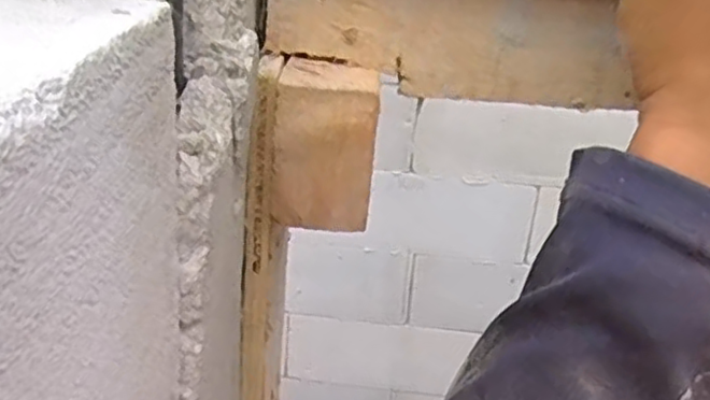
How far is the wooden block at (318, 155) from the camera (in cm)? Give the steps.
Edges: (332, 63), (314, 228)
True span: about 6.4 cm
Apparent span = sqrt((332 - 314)^2 + (228 - 63)^2) = 166 px
Focal length: about 730 px
Distance from the camera = focal length * true span / apparent span = 730 * 6.4 / 166 = 28.1 cm
